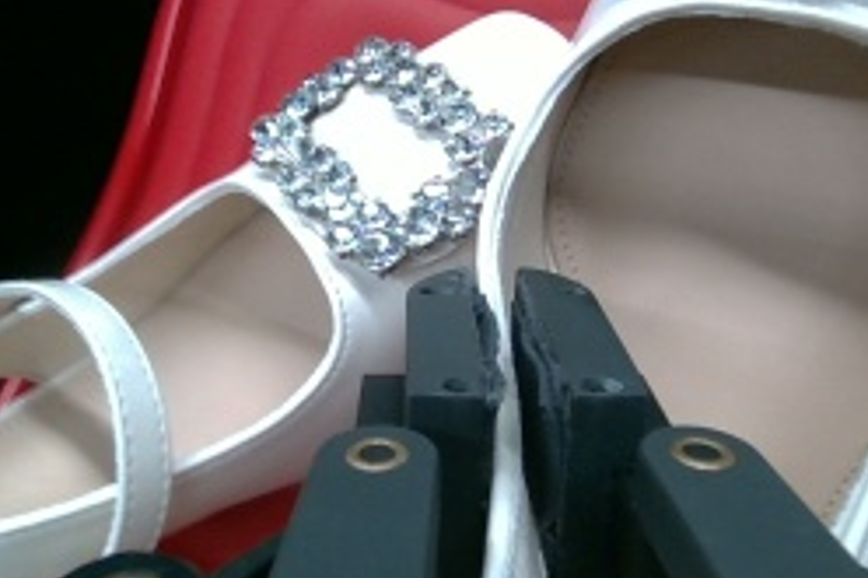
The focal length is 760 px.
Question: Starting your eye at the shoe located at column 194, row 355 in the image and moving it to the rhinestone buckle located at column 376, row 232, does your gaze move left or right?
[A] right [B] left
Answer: [A]

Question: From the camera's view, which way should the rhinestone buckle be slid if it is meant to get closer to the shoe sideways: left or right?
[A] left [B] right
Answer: [A]

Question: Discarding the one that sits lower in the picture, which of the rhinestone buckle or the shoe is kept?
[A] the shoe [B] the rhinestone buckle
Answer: [B]

